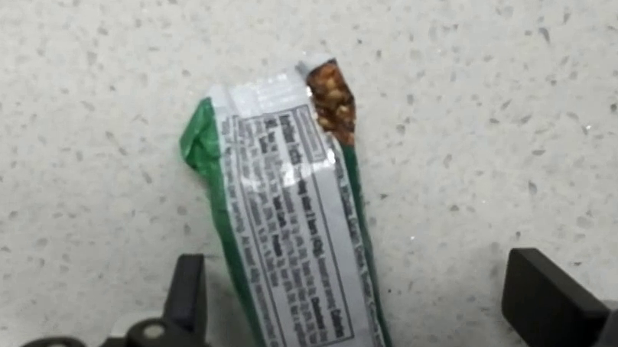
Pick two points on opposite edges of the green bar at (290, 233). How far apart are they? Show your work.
Real size: about 3.8 cm
Endpoints: (222, 245), (364, 221)
Size in pixels = sqrt((364 - 222)^2 + (245 - 221)^2) = 144 px
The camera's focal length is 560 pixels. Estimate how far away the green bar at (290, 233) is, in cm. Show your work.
Distance from the camera = focal length * real size / size in pixels = 560 * 3.8 / 144 = 14.8 cm
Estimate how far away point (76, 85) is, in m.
0.17
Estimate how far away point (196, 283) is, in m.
0.14
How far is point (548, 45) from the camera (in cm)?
15.5
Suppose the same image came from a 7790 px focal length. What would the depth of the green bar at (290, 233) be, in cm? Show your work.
Distance from the camera = focal length * real size / size in pixels = 7790 * 3.8 / 144 = 205.6 cm
